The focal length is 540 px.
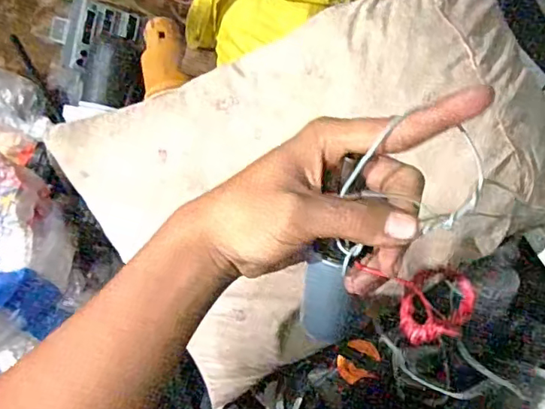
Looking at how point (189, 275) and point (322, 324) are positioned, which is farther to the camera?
point (322, 324)

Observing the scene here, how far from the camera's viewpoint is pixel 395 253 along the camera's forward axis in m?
0.264

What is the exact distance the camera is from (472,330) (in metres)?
0.704

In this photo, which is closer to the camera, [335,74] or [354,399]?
[335,74]

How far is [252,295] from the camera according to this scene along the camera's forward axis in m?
0.616

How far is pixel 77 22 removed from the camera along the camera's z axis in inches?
32.29

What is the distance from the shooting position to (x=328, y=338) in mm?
725

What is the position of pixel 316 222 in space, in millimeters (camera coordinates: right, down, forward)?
(22, 9, 263)

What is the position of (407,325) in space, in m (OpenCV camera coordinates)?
(0.083, 0.075, 0.331)

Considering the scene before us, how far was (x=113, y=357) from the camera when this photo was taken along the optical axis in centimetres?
29.5

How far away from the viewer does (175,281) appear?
0.300 meters

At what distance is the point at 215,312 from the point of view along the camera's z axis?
0.619 m

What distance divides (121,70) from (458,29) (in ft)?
1.543

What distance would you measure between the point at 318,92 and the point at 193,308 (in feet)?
1.104

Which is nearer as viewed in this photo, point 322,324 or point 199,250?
point 199,250

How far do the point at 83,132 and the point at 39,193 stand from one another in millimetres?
128

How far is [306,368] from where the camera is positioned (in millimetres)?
713

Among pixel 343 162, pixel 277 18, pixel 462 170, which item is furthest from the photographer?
pixel 277 18

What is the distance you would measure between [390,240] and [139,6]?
730 mm

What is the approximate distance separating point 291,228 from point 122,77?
0.612 meters

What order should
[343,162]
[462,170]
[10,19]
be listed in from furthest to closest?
[10,19] > [462,170] > [343,162]

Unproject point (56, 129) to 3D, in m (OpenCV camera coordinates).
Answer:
(-0.254, -0.088, 0.651)

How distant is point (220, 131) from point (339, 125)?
0.340 meters
